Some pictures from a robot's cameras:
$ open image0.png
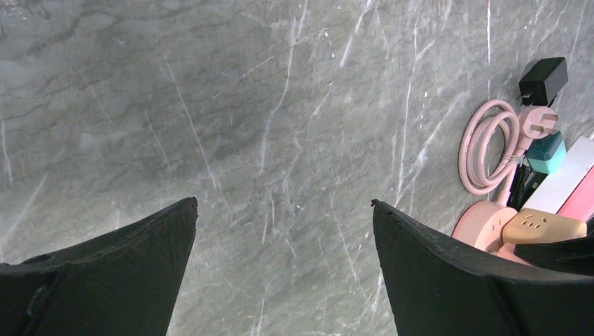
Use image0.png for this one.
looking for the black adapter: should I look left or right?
right
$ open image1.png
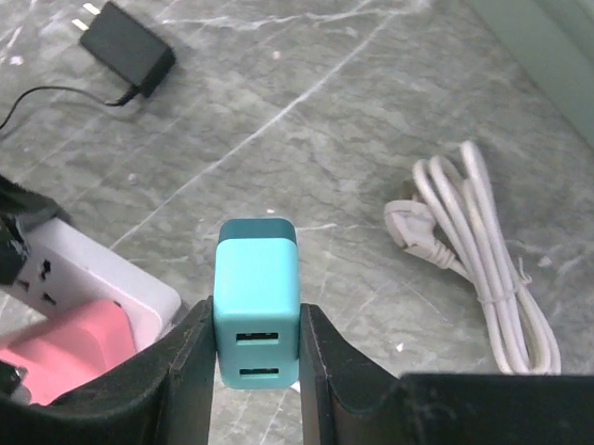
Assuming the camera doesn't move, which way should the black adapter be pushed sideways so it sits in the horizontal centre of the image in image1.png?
right
